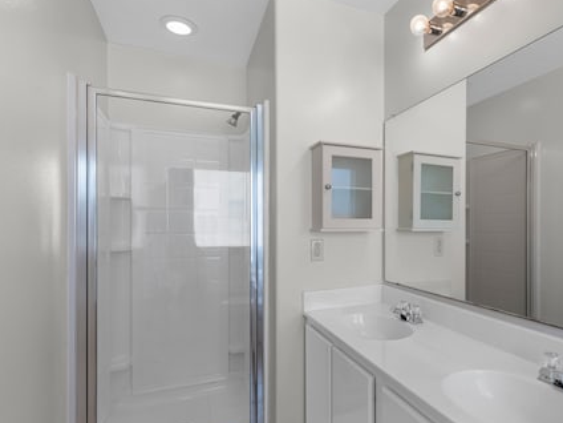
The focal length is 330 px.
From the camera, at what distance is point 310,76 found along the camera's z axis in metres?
1.78

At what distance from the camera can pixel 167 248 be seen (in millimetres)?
2252

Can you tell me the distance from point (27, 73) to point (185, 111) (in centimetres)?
128

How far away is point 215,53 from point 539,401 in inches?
108

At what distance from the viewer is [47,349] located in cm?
143

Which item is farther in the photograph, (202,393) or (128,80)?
(128,80)

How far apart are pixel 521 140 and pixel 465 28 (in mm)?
600

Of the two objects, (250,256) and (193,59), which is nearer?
(250,256)

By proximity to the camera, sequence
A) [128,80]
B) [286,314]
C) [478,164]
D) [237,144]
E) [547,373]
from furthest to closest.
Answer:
[128,80]
[237,144]
[286,314]
[478,164]
[547,373]

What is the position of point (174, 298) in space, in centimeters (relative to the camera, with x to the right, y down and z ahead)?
(-67, 58, 227)

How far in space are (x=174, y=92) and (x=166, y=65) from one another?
0.20m

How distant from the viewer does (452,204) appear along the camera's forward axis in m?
1.41

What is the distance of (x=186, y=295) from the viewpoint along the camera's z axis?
7.42 feet

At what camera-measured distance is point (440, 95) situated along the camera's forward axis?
148 cm

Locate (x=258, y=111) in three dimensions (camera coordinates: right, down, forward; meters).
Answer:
(-0.11, -0.56, 1.93)

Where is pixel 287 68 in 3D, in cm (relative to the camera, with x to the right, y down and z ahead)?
(5, -73, 176)

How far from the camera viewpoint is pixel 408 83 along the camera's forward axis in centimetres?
168

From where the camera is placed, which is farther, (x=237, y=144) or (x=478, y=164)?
(x=237, y=144)

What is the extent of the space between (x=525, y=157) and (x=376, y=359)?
0.89 m

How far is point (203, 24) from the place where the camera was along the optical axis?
2.24 meters

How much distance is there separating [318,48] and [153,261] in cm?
163

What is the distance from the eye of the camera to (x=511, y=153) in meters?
1.12

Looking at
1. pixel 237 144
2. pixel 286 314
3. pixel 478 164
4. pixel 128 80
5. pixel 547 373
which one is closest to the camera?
pixel 547 373
